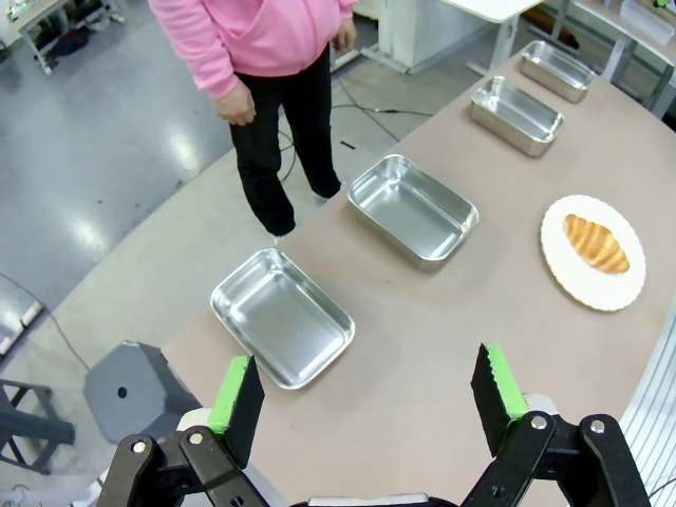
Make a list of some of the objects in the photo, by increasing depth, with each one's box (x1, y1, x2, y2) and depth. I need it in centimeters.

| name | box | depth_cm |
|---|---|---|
| white plate | [541, 195, 645, 312] | 52.1 |
| rectangular metal tray | [210, 249, 355, 390] | 53.4 |
| croissant | [565, 214, 630, 274] | 54.1 |
| rectangular metal tray | [349, 154, 478, 271] | 60.3 |
| rectangular metal tray | [471, 76, 563, 157] | 72.5 |
| rectangular metal tray | [521, 41, 595, 102] | 79.1 |
| gray plastic stool | [83, 341, 201, 444] | 93.9 |

